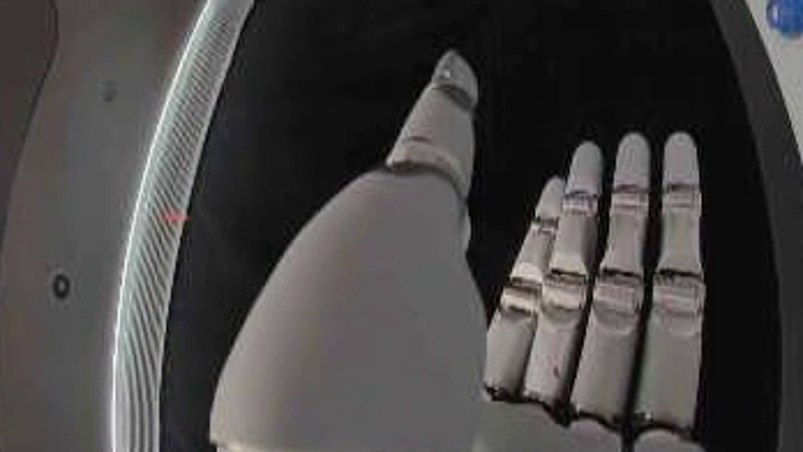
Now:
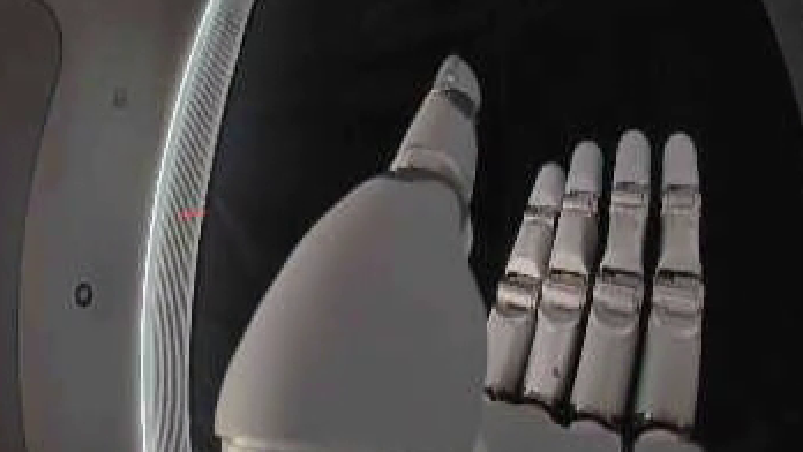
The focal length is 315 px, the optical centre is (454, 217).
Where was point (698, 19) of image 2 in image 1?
[680, 72]
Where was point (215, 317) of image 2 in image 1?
[193, 321]
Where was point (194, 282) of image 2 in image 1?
[172, 286]
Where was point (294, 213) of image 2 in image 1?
[275, 229]
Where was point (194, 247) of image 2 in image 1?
[175, 251]
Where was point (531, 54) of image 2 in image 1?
[516, 96]
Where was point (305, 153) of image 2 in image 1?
[290, 171]
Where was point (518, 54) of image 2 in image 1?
[502, 95]
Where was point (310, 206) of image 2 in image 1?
[291, 224]
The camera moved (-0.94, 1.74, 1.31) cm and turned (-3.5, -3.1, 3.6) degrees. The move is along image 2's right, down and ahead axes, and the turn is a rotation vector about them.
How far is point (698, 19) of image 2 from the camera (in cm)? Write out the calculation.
Match in image 1: (680, 72)
Lens distortion: too large to triangulate
Depth ≈ 45.5 cm
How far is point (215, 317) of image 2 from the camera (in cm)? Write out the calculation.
Match in image 1: (193, 321)
Lens distortion: too large to triangulate
Depth ≈ 95.6 cm
